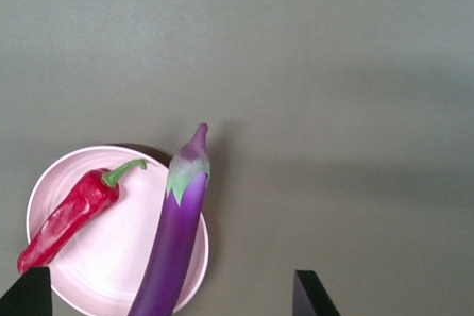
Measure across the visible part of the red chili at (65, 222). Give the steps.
Actual span ≈ 16.4 cm
Opposite edges: (18, 270), (128, 160)
Apparent span = √((128 − 18)² + (270 − 160)²) = 156 px
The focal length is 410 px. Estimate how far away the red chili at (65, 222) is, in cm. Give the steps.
Distance from the camera = focal length × actual span ÷ apparent span = 410 × 16.4 ÷ 156 = 43.1 cm
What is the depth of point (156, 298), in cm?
37.5
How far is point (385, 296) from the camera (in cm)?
40.6
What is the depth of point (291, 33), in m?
0.372
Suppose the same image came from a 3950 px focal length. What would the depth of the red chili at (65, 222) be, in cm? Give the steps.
Distance from the camera = focal length × actual span ÷ apparent span = 3950 × 16.4 ÷ 156 = 415.3 cm
